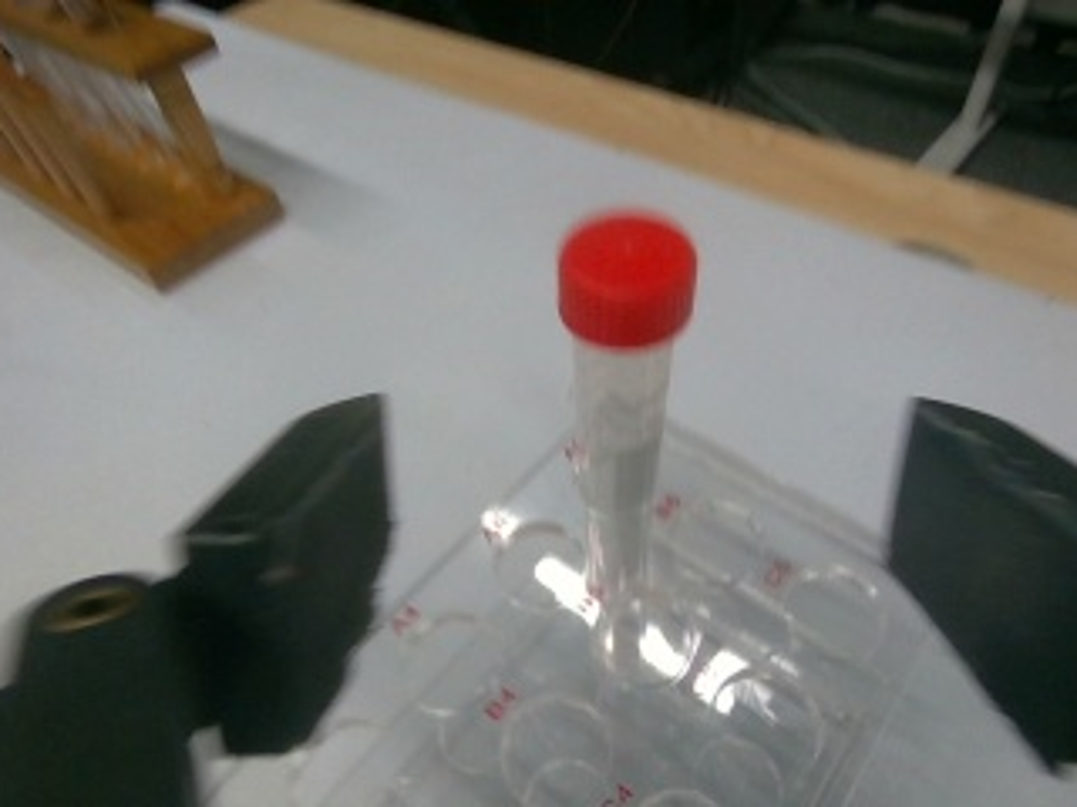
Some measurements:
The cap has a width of 1.9 centimeters.
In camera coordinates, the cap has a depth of 10.7 centimeters.
